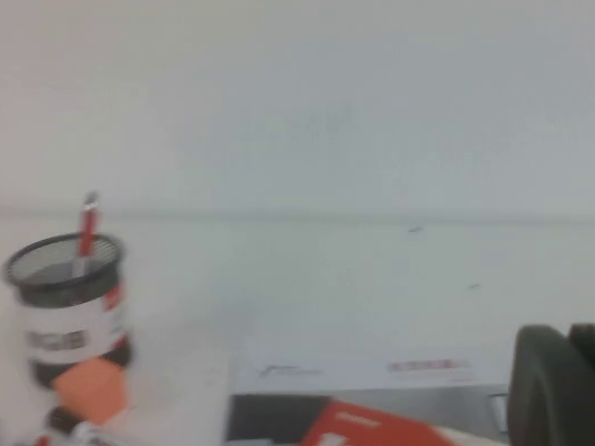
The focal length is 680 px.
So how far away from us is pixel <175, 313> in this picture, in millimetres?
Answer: around 651 millimetres
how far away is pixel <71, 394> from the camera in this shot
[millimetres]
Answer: around 495 millimetres
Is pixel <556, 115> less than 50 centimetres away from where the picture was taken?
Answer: no
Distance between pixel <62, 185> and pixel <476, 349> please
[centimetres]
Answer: around 54.2 centimetres
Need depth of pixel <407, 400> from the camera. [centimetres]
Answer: around 51.3 centimetres
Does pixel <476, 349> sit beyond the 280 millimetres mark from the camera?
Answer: yes
